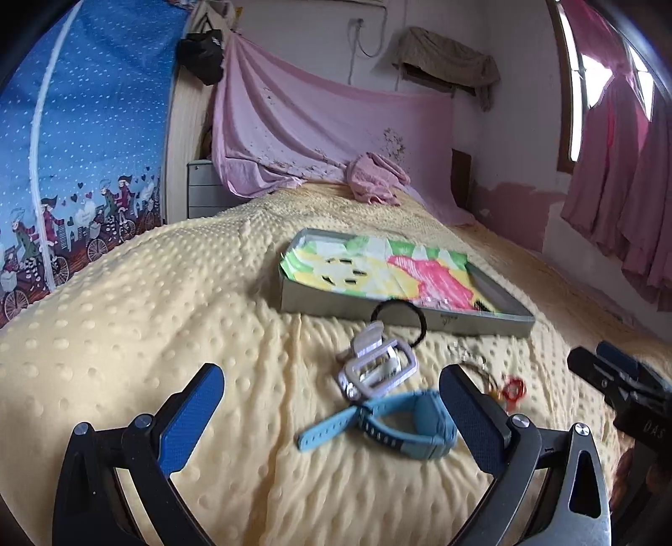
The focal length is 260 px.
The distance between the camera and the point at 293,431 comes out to 14.9 centimetres.
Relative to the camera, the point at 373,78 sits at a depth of 137.3 centimetres.
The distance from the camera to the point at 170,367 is 15.0 centimetres.
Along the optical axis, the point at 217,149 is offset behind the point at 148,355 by 104.2 centimetres.
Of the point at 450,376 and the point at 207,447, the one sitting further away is the point at 207,447.
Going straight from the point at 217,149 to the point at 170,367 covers 144.5 centimetres.
